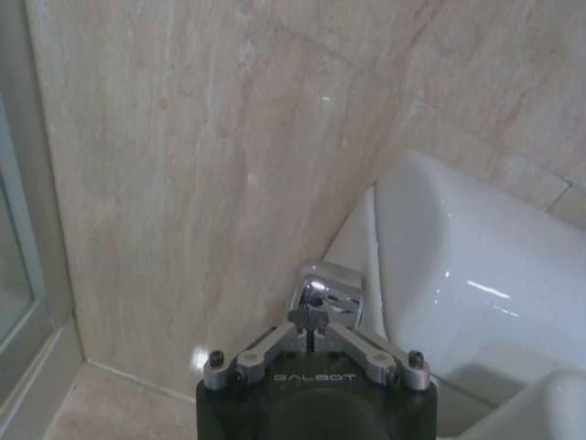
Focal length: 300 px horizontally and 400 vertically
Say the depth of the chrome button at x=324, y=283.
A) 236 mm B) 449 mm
A
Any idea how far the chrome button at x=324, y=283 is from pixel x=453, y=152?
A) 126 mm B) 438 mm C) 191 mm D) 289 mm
C
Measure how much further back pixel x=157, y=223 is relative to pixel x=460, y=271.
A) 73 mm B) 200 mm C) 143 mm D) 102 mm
B
